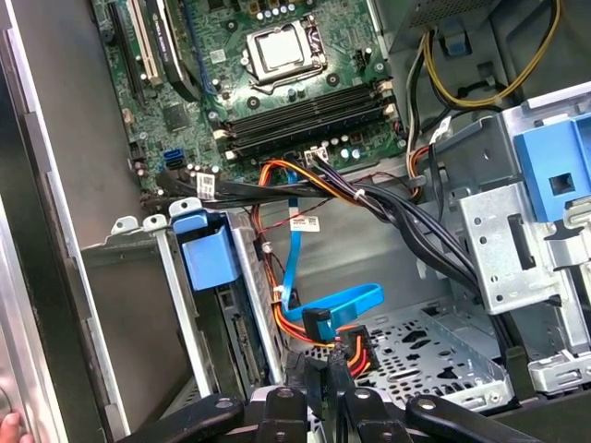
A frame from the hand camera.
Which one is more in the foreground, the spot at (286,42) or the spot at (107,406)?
spot at (107,406)
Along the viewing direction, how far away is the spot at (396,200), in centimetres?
26.6
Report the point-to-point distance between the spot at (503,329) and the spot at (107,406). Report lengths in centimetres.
21.3
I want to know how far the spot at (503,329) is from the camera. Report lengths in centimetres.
20.1
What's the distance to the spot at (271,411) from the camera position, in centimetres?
10.0
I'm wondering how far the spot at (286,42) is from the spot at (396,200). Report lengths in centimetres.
17.9
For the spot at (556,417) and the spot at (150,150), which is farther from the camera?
spot at (150,150)
